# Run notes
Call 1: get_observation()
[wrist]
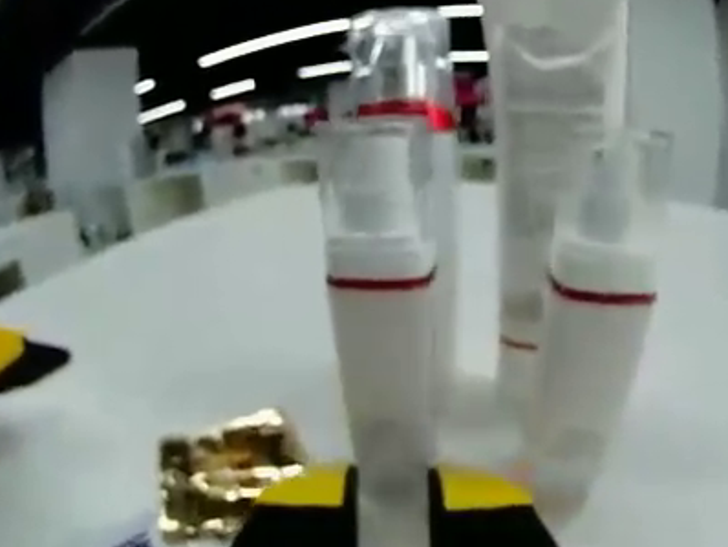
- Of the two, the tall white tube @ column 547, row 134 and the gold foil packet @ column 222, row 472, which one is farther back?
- the gold foil packet
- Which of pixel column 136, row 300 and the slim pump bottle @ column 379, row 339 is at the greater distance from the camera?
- pixel column 136, row 300
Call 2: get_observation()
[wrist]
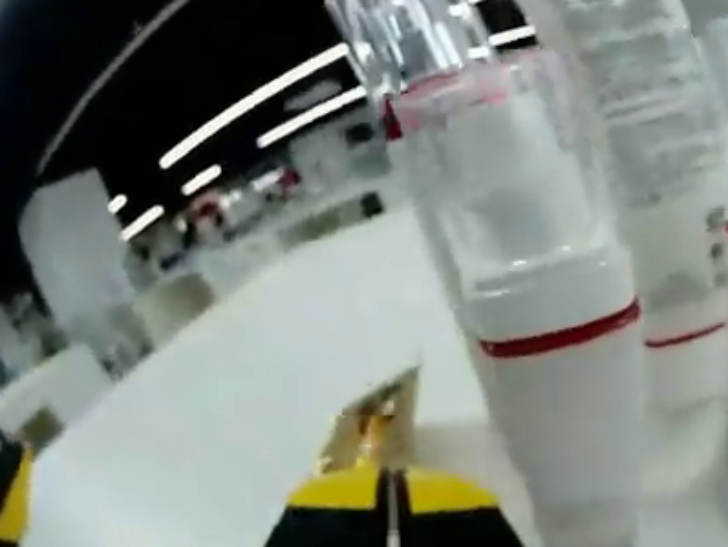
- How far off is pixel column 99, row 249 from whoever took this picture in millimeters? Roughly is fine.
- roughly 3839 millimetres
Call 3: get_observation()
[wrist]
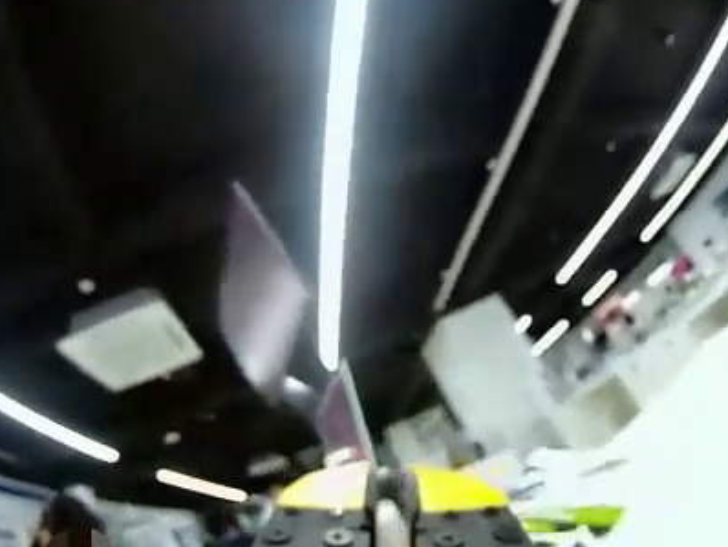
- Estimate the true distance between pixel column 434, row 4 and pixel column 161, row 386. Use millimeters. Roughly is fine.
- roughly 3968 millimetres
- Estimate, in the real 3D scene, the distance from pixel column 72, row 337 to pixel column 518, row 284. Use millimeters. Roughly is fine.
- roughly 5389 millimetres
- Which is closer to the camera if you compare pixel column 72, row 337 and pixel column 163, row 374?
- pixel column 72, row 337
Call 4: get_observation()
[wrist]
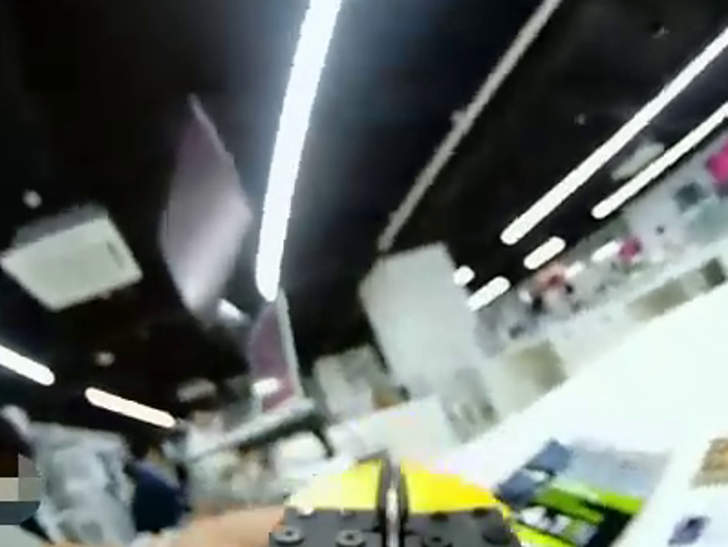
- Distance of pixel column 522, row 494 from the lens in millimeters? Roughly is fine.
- roughly 284 millimetres
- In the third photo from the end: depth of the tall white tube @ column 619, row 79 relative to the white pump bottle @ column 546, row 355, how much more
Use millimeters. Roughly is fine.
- roughly 24 millimetres
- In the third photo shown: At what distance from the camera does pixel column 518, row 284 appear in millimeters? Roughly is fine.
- roughly 5363 millimetres
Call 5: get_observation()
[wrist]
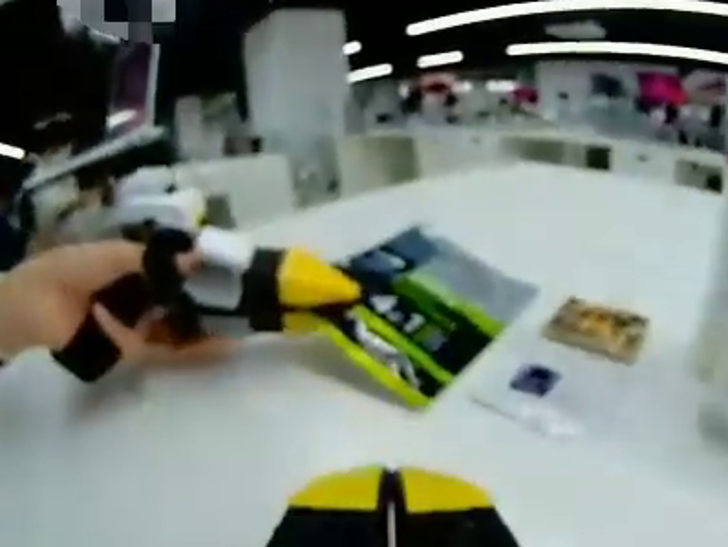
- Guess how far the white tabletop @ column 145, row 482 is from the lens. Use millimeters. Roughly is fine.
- roughly 150 millimetres
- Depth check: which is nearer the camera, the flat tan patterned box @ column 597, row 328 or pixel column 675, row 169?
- the flat tan patterned box @ column 597, row 328
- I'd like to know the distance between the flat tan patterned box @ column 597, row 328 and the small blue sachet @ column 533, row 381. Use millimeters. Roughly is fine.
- roughly 77 millimetres
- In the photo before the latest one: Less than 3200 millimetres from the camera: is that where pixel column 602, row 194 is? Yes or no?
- no
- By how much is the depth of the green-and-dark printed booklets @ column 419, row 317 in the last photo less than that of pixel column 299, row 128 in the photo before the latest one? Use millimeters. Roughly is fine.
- 2093 millimetres
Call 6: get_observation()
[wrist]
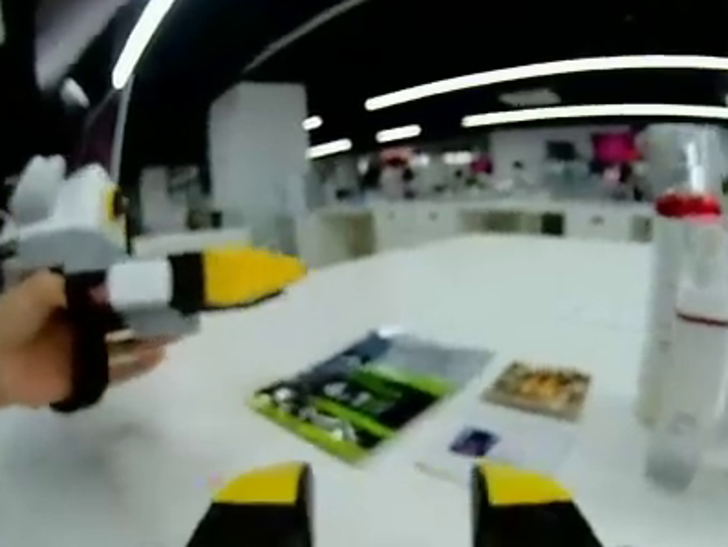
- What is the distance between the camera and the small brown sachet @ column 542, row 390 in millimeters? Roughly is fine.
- roughly 238 millimetres
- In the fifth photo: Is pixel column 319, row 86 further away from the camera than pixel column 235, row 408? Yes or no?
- yes
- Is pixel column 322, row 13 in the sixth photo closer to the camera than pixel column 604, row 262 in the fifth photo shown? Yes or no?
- no
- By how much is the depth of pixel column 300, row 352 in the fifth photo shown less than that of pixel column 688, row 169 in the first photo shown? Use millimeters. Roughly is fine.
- 1523 millimetres
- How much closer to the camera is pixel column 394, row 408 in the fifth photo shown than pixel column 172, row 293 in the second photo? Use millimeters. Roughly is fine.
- 3077 millimetres
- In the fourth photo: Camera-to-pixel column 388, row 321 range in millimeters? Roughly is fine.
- roughly 4909 millimetres
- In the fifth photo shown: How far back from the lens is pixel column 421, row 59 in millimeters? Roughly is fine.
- roughly 4912 millimetres
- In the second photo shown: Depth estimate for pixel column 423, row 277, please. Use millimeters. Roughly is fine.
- roughly 388 millimetres
